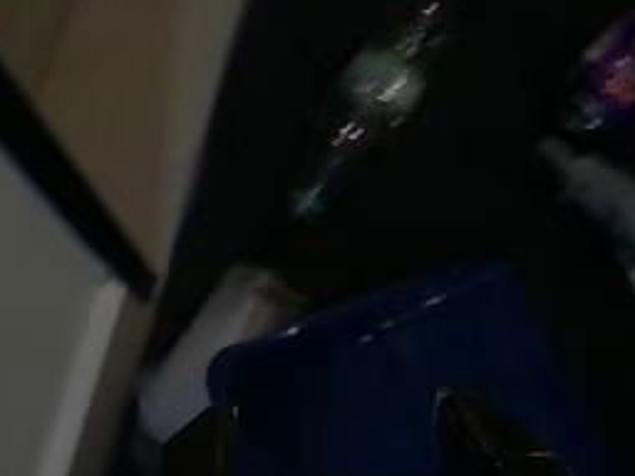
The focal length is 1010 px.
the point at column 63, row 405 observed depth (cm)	62
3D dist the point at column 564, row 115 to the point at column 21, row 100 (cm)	42
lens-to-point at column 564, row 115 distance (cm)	74
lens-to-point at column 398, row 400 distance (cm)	66
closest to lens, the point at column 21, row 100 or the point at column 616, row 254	point at column 21, row 100
